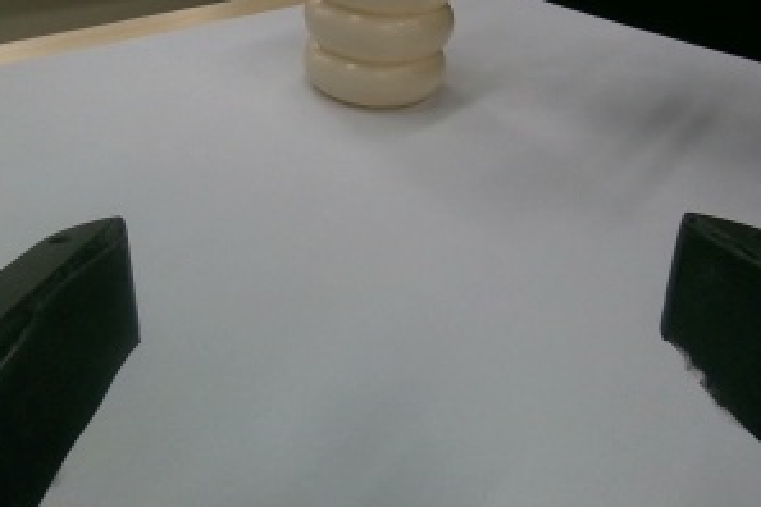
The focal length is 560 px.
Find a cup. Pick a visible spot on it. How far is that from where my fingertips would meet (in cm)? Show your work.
Where the fingertips would meet: pixel (390, 237), depth: about 11.4 cm
Cup: pixel (377, 11), depth: about 34.1 cm
Ahead = object depth - fingertip depth = 34.1 - 11.4 = 22.7 cm
Right of the fingertips: about 1.2 cm
Down from the fingertips: about -12.3 cm
Total distance = sqrt(ahead^2 + right^2 + down^2) = sqrt(22.7^2 + 1.2^2 + (-12.3)^2) = 25.8 cm
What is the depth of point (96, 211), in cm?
27.2
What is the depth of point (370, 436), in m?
0.19
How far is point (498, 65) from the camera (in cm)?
46.1
